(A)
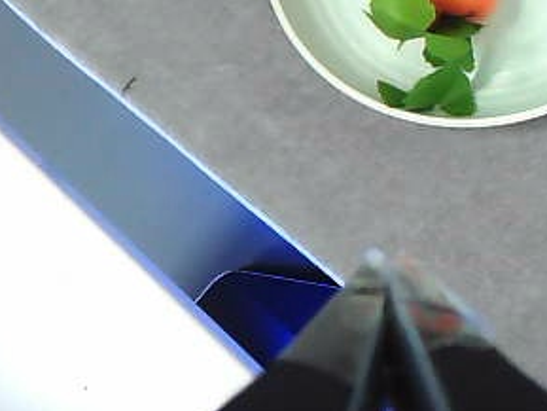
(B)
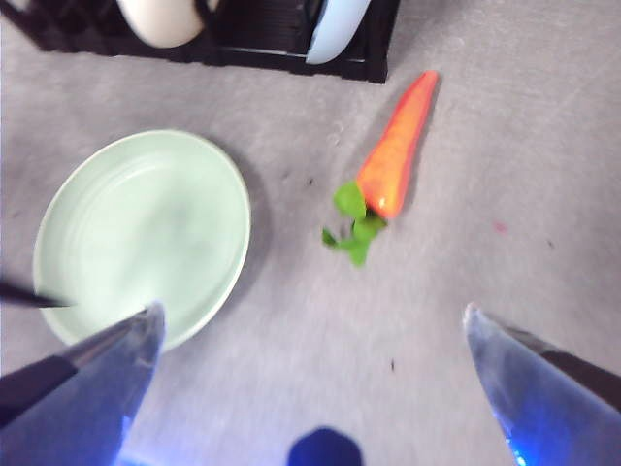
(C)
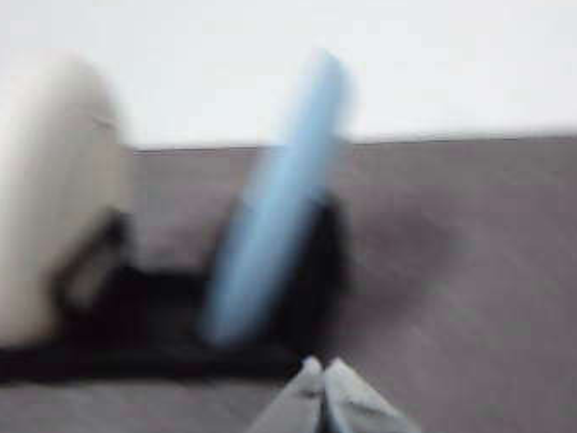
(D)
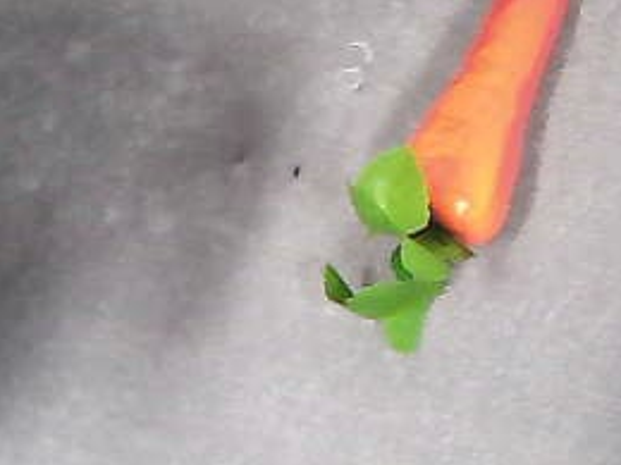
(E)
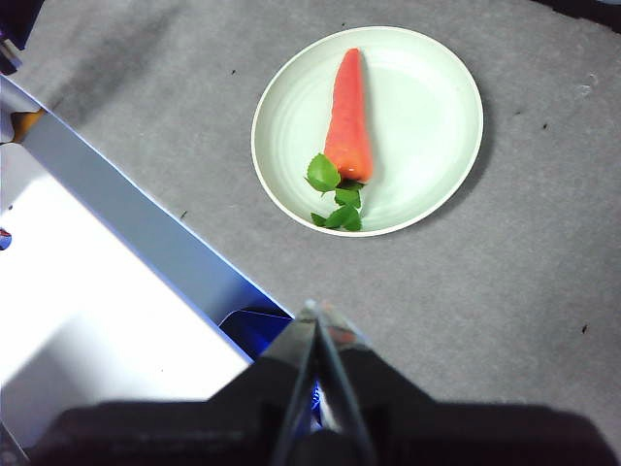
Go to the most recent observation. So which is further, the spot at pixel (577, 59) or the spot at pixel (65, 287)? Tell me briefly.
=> My answer is the spot at pixel (65, 287).
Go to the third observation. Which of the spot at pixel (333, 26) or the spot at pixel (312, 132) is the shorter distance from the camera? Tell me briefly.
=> Pretty sure it's the spot at pixel (312, 132).
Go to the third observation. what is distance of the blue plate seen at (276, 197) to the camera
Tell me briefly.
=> 15.8 in, roughly.
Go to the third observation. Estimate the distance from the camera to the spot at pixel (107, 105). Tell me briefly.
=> Close to 20.3 in.
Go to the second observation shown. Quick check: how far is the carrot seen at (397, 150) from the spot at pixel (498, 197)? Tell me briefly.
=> Close to 3.5 in.
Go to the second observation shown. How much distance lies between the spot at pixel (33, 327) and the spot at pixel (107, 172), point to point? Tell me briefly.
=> Looks like 6.1 in.
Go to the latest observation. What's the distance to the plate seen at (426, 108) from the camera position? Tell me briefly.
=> The plate seen at (426, 108) sits about 15.4 in away.
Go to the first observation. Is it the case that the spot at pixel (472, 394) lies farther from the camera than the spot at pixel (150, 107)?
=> No
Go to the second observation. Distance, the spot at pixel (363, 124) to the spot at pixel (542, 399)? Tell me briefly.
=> Close to 12.8 in.
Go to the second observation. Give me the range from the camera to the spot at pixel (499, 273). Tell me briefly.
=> Estimated at 13.1 in.
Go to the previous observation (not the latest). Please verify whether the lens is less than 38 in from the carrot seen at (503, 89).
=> Yes
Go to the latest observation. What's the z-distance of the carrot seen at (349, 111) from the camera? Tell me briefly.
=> Its depth is about 14.7 in.
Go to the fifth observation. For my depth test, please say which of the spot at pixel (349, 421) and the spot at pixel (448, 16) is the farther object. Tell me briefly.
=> The spot at pixel (448, 16) is the farther one.
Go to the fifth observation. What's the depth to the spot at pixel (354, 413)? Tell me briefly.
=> Maybe 3.1 in.
